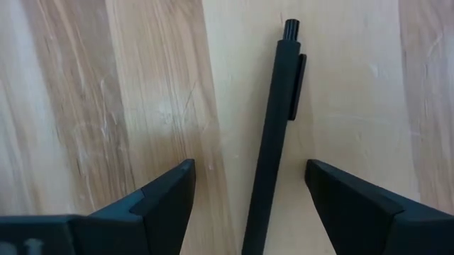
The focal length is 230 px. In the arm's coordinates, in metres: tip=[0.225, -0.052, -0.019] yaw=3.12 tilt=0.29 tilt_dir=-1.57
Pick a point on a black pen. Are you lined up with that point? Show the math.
Black pen: at (273, 134)
Where the gripper would land: (250, 169)
Error right in the picture ≈ 0.009 m
Error up in the picture ≈ 0.017 m
Picture right, in the arm's axes = (cos(yaw), sin(yaw)) = (cos(3.12), sin(3.12)) = (-1.000, 0.022)
Picture up, in the arm's axes = (-sin(yaw), cos(yaw)) = (-0.022, -1.000)
Move = error right * picture right + error up * picture up = 0.009 * (-1.000, 0.022) + 0.017 * (-0.022, -1.000) = (-0.009, -0.017) m
New position = tip + move = (0.225, -0.052) + (-0.009, -0.017) = (0.216, -0.069) m
Distance to move = sqrt((-0.009)^2 + (-0.017)^2) = 0.019 m
Lined up (within 0.02 m)? 0.019 < 0.02, so yes
